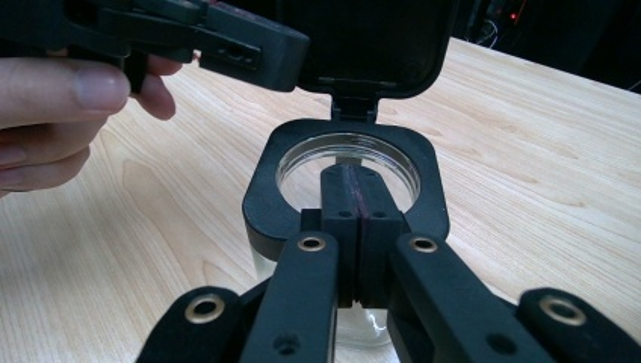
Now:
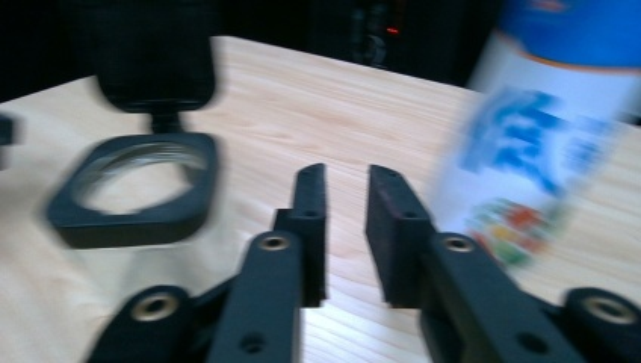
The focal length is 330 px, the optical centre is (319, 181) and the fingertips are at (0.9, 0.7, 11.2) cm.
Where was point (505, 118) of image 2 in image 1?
out of view
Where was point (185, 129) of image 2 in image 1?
[376, 119]
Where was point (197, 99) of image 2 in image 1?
[403, 85]
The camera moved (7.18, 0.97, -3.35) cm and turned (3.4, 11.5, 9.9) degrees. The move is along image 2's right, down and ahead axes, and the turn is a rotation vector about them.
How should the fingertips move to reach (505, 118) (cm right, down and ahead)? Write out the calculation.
Same point in image 1: out of view, so can't triangulate
Depth by eye ≈ 14.1 cm
Right of the camera = (x − centre x) × depth / focal length = (505 − 319) × 14.1 / 330 = 7.9 cm
Down from the camera = (y − centre y) × depth / focal length = (118 − 181) × 14.1 / 330 = -2.7 cm
From the fingertips = (right, down, depth) − fingertips = (7.9, -2.7, 14.1) − (0.9, 0.7, 11.2) = (7.0, -3.4, 2.9) cm
Is that point where the fingertips would close? no
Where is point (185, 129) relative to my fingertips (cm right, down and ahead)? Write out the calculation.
Same point in image 1: (376, 119)
Lens distortion: small
Without the rotation = (376, 119) rotated by (-3.4, -11.5, -9.9) degrees = (300, 137)
Parallax in x = 300 − 185 = 115 px
Pixels from centre = 300 − 319 = -19 px
Depth = (focal length × move right − pixels from centre × move ahead) / parallax = (330 × 7.18 − (-19) × (-3.35)) / 115 = (2369.4 − 63.65) / 115 = 2305.75 / 115 = 20.1 cm
Right of the camera = (x − centre x) × depth / focal length = (185 − 319) × 20.1 / 330 = -8.2 cm
Down from the camera = (y − centre y) × depth / focal length = (129 − 181) × 20.1 / 330 = -3.2 cm
From the fingertips = (right, down, depth) − fingertips = (-8.2, -3.2, 20.1) − (0.9, 0.7, 11.2) = (-9.1, -3.9, 8.9) cm
Is that point where the fingertips would close? no
